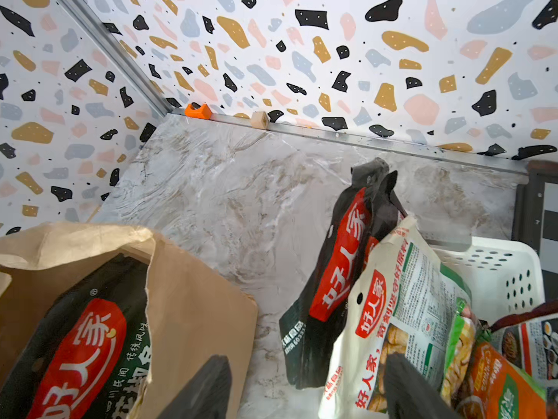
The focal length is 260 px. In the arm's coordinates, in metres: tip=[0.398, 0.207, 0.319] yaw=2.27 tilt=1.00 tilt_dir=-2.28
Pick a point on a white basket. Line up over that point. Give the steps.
White basket: pixel (497, 267)
Spot straight below the gripper: (363, 375)
Gap right in the image ~ 0.185 m
Gap up in the image ~ 0.115 m
Image right, in the arm's axes = (cos(yaw), sin(yaw)) = (cos(2.27), sin(2.27)) = (-0.644, 0.765)
Image up, in the arm's axes = (-sin(yaw), cos(yaw)) = (-0.765, -0.644)
Move = gap right * image right + gap up * image up = 0.185 * (-0.644, 0.765) + 0.115 * (-0.765, -0.644) = (-0.207, 0.067) m
Goal = tip + move = (0.398, 0.207) + (-0.207, 0.067) = (0.191, 0.274) m
Distance to move = sqrt((-0.207)**2 + 0.067**2) = 0.218 m
Already lined up (within 0.02 m)? 0.218 >= 0.02, so no
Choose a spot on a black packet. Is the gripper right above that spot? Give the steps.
Black packet: pixel (110, 292)
Spot straight below the gripper: (363, 375)
Gap right in the image ~ -0.220 m
Gap up in the image ~ 0.061 m
Image right, in the arm's axes = (cos(yaw), sin(yaw)) = (cos(2.27), sin(2.27)) = (-0.644, 0.765)
Image up, in the arm's axes = (-sin(yaw), cos(yaw)) = (-0.765, -0.644)
Move = gap right * image right + gap up * image up = -0.220 * (-0.644, 0.765) + 0.061 * (-0.765, -0.644) = (0.095, -0.208) m
Goal = tip + move = (0.398, 0.207) + (0.095, -0.208) = (0.493, -0.001) m
Distance to move = sqrt(0.095**2 + (-0.208)**2) = 0.229 m
Lined up (within 0.02 m)? 0.229 >= 0.02, so no
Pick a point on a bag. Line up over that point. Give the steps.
Bag: pixel (11, 275)
Spot straight below the gripper: (363, 375)
Gap right in the image ~ -0.249 m
Gap up in the image ~ 0.059 m
Image right, in the arm's axes = (cos(yaw), sin(yaw)) = (cos(2.27), sin(2.27)) = (-0.644, 0.765)
Image up, in the arm's axes = (-sin(yaw), cos(yaw)) = (-0.765, -0.644)
Move = gap right * image right + gap up * image up = -0.249 * (-0.644, 0.765) + 0.059 * (-0.765, -0.644) = (0.115, -0.228) m
Goal = tip + move = (0.398, 0.207) + (0.115, -0.228) = (0.513, -0.021) m
Distance to move = sqrt(0.115**2 + (-0.228)**2) = 0.255 m
Already lined up (within 0.02 m)? 0.255 >= 0.02, so no
